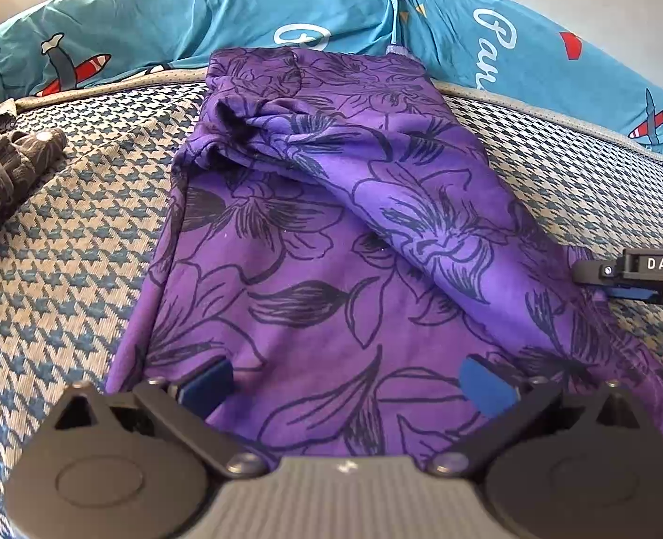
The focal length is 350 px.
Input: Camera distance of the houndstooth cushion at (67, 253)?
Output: It's 19.7 cm away.
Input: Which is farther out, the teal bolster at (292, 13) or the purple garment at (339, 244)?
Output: The teal bolster.
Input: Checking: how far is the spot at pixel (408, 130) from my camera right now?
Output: The camera is 23.1 cm from the spot at pixel (408, 130).
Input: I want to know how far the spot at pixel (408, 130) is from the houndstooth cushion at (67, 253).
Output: About 25.9 cm, straight-line.
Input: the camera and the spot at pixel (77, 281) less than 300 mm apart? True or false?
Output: True
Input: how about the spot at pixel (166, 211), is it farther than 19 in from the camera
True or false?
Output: False
